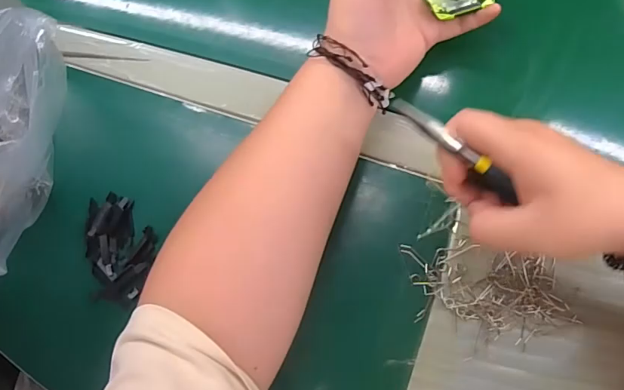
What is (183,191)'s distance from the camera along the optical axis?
375mm

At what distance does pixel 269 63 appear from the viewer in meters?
0.392

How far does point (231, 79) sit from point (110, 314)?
22.7cm

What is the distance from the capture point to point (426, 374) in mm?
314

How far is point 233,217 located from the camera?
0.281m

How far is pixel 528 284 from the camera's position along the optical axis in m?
0.304

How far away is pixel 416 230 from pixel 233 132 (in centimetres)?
16.9

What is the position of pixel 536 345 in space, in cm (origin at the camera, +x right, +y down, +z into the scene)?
(15.8, 11.3, 29.8)

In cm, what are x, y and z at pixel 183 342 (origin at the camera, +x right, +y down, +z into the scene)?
(-8.0, 8.5, 25.9)

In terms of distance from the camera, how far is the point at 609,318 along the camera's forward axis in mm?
291

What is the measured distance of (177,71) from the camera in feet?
1.310

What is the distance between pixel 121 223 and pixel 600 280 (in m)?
0.395

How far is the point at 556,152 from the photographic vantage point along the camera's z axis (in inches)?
8.24

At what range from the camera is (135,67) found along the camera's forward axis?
41.0cm

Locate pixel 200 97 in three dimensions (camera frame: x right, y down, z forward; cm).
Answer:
(-9.9, -8.2, 38.9)
